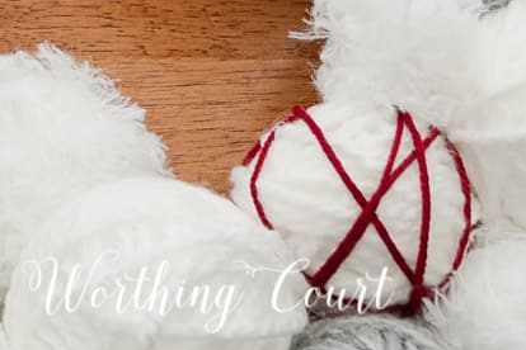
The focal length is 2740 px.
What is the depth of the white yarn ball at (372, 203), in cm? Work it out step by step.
Opposite edges: (235, 198), (475, 198)
True size ~ 6.8 cm
Size in pixels = 475 - 235 = 240 px
Distance from the camera = focal length * true size / size in pixels = 2740 * 6.8 / 240 = 77.6 cm
